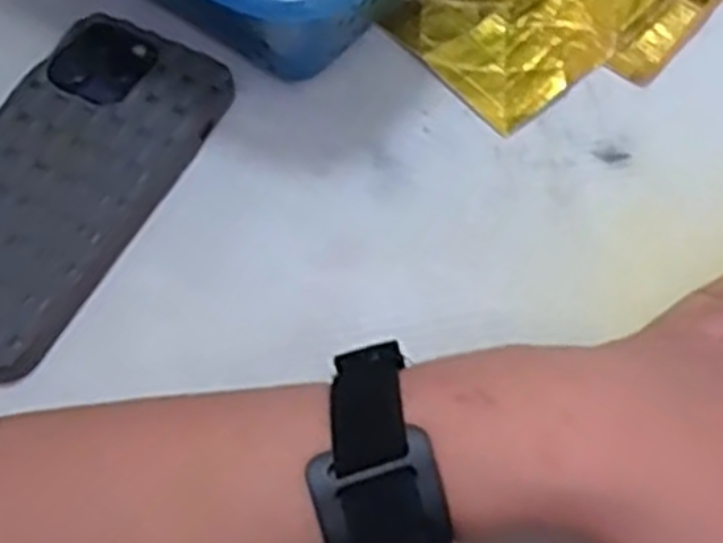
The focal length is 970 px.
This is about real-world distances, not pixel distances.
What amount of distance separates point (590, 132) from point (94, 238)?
8.53 inches

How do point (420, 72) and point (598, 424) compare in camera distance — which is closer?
point (598, 424)

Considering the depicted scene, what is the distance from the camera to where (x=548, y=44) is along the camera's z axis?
1.473 feet

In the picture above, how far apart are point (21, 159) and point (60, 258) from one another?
0.050m

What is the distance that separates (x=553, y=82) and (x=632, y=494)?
0.210 meters

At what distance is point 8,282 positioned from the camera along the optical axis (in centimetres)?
38.5

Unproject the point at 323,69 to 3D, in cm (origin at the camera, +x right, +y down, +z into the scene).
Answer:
(-1.7, -9.2, 43.6)

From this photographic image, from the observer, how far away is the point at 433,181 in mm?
418

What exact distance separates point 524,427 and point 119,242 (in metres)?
0.191

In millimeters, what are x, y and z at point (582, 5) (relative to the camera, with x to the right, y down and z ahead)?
(108, -129, 460)

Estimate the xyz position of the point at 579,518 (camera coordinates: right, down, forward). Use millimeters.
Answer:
(64, 72, 289)

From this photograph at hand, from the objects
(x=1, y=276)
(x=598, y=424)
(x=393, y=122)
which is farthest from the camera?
(x=393, y=122)

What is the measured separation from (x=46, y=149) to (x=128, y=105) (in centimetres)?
3.9

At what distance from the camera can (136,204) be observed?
40.4cm

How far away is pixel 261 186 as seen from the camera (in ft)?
1.358

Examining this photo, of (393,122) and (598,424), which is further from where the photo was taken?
(393,122)

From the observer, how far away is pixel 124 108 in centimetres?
41.8

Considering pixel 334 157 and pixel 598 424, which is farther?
pixel 334 157

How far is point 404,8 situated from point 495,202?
114mm

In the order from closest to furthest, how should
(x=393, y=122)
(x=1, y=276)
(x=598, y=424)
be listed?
(x=598, y=424)
(x=1, y=276)
(x=393, y=122)

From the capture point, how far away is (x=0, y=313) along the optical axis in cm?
37.6

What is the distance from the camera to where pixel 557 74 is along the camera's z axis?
440mm

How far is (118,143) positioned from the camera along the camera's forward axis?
41.0 centimetres
